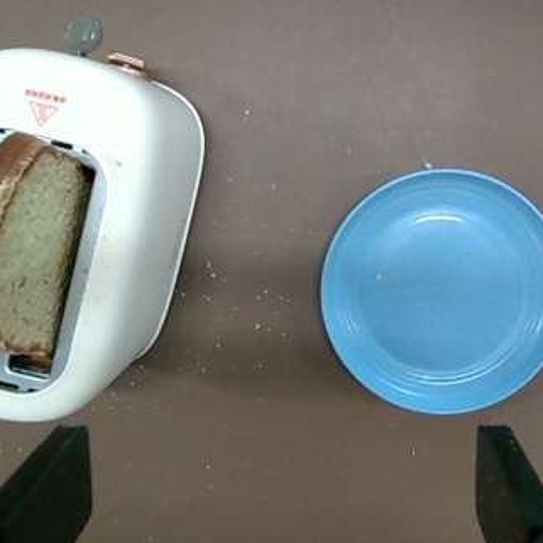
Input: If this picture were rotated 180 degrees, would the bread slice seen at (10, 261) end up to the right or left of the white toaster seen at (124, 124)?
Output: right
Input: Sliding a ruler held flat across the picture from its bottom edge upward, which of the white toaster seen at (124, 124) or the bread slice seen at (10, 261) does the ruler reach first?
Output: the bread slice
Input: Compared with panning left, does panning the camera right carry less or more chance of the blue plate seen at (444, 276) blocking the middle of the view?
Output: more
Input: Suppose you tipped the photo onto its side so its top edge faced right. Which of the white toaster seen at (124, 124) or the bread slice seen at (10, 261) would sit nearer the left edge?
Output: the bread slice
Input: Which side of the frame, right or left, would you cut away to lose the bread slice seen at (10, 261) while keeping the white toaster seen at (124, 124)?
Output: left
